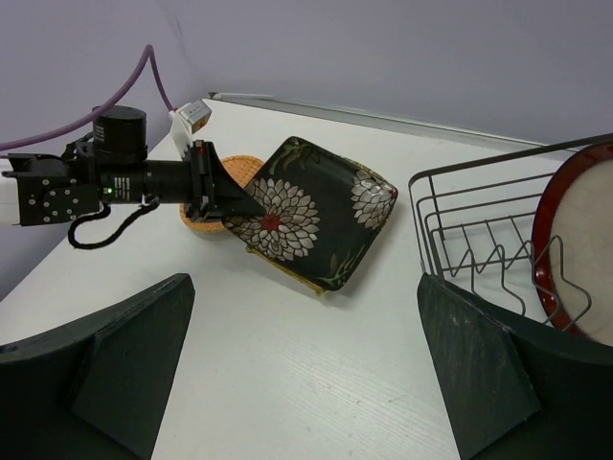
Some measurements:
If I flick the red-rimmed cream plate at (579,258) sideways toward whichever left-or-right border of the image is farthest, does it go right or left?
left
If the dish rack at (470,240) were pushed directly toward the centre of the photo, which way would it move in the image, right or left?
left
